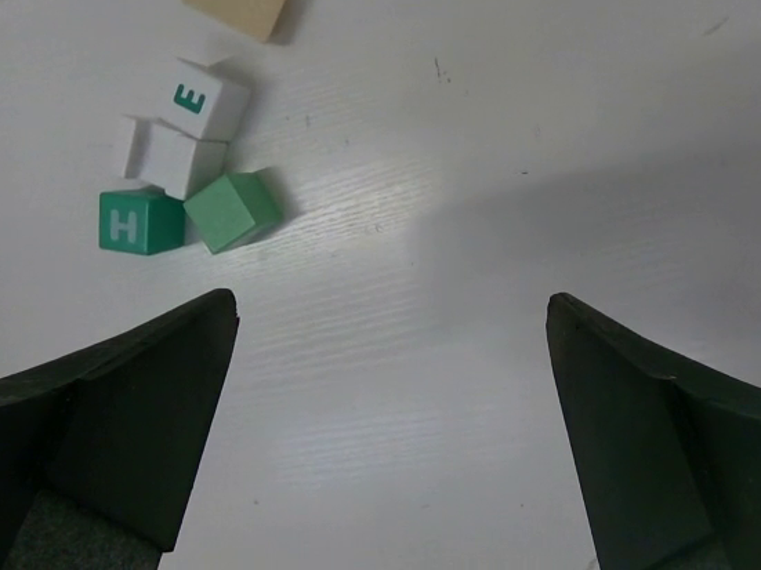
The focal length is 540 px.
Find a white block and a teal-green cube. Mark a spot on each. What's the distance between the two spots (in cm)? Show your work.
White block: at (202, 104), depth: about 25.2 cm
Teal-green cube: at (141, 221), depth: about 26.6 cm
Difference across the image: about 6.5 cm
Depth difference = 26.6 - 25.2 = 1.4 cm
Straight-line distance = sqrt(difference across the image^2 + depth difference^2) = sqrt(6.5^2 + 1.4^2) = 6.6 cm
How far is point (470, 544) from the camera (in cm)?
28.7
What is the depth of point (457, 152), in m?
0.262
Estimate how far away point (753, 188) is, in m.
0.239
